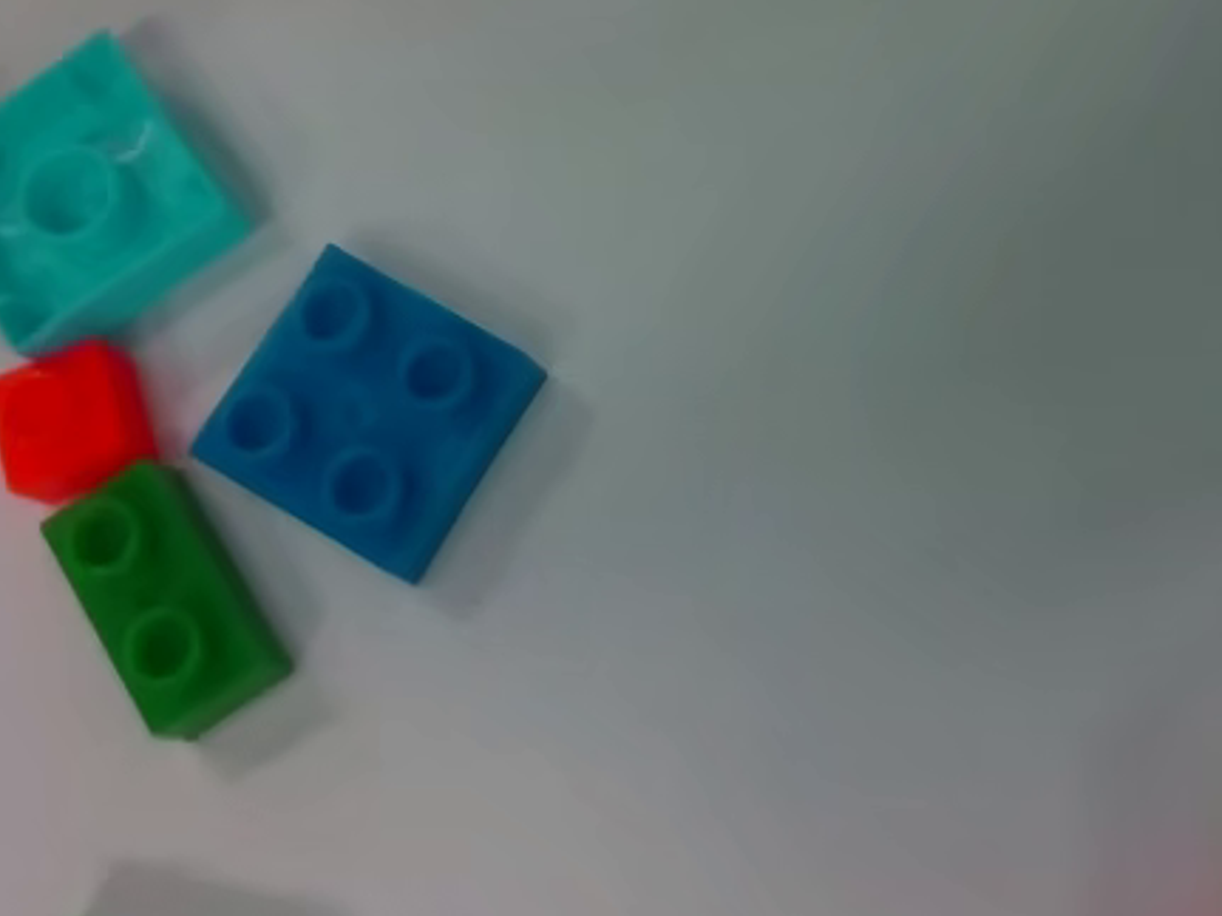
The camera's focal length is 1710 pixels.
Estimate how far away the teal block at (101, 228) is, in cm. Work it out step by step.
Physical size: about 3.4 cm
Edge pixels: (12, 93), (155, 308)
Apparent size = sqrt((155 - 12)^2 + (308 - 93)^2) = 258 px
Distance = focal length * physical size / apparent size = 1710 * 3.4 / 258 = 22.5 cm
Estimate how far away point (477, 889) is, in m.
0.203
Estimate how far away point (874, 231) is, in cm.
22.2
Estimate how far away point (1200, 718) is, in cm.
20.2
